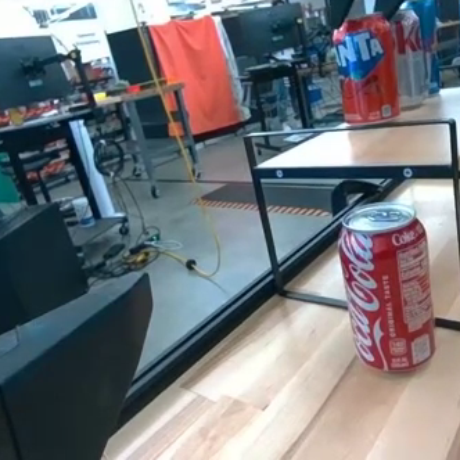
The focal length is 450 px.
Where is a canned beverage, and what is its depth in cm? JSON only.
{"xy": [363, 36], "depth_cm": 48.4}
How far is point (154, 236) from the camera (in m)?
3.364
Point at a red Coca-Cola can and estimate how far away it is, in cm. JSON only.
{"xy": [384, 257], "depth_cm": 30.9}
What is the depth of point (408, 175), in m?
0.355
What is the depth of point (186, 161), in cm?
514.8
